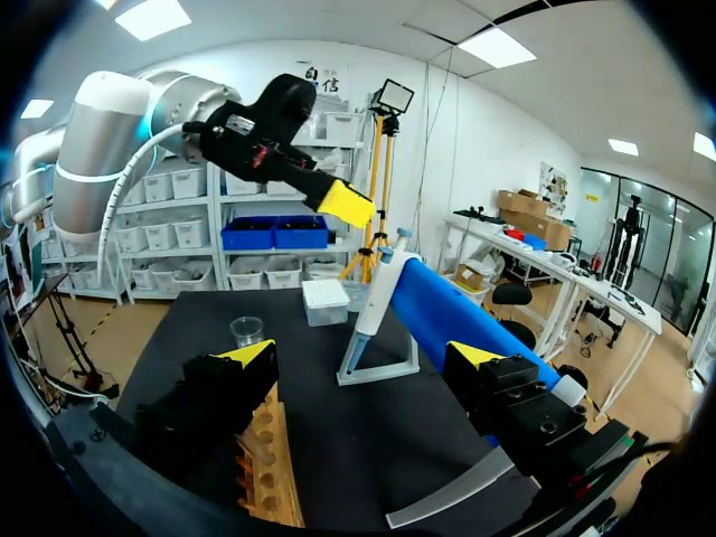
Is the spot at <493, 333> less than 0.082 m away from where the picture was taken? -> No
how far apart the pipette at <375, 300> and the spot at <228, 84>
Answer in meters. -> 2.555 m
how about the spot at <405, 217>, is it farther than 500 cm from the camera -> No
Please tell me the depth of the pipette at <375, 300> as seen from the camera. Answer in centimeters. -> 28.9 cm
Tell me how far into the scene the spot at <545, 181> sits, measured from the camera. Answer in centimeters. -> 299.1 cm
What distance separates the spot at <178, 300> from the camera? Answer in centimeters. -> 57.2 cm
